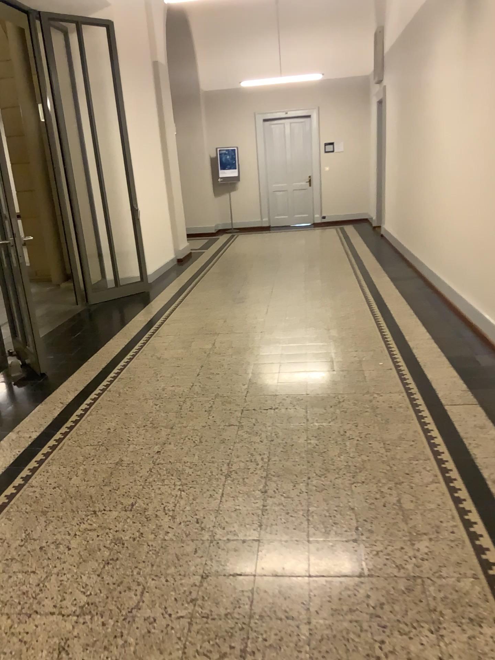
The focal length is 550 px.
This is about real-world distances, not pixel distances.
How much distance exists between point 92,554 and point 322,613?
37.5 inches

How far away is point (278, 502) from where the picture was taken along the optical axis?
246cm

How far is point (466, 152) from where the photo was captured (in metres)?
4.54

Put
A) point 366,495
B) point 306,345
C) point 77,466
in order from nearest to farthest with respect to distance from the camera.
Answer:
point 366,495
point 77,466
point 306,345

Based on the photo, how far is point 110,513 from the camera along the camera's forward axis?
2475 mm

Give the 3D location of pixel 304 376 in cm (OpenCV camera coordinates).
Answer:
(41, 38, 384)

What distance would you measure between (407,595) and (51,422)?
92.2 inches

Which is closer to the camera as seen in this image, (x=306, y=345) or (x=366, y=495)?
(x=366, y=495)

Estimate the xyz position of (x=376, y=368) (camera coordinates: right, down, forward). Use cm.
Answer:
(92, 33, 389)

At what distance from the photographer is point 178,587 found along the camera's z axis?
2.01 meters

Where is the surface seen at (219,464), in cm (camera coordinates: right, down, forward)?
(-14, 73, 282)

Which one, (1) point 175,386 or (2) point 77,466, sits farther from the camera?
(1) point 175,386

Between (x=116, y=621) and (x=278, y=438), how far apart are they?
1.37 m

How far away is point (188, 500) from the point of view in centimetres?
253

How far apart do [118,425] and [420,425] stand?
177 cm

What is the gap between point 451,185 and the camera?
4953 mm

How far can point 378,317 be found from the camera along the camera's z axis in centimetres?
498

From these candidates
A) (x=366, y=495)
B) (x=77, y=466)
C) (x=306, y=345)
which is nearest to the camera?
(x=366, y=495)

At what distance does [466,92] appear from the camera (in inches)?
176

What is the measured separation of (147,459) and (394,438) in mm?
1329

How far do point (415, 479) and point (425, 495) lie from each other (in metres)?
0.13

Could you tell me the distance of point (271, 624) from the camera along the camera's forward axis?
1.83 m
